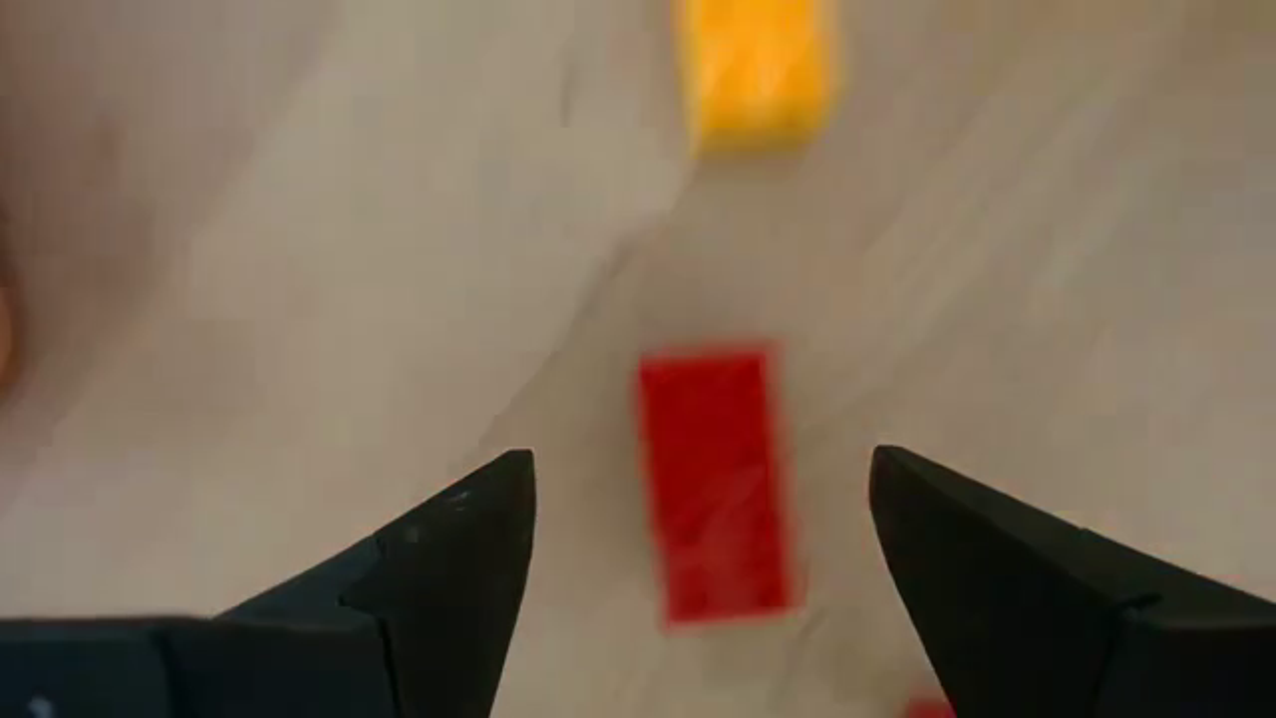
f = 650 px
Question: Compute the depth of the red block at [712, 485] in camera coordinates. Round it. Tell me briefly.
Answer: Close to 14 centimeters.

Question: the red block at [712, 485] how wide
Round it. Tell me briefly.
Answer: About 3 centimeters across.

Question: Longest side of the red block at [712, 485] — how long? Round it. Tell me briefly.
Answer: 6 centimeters, roughly.

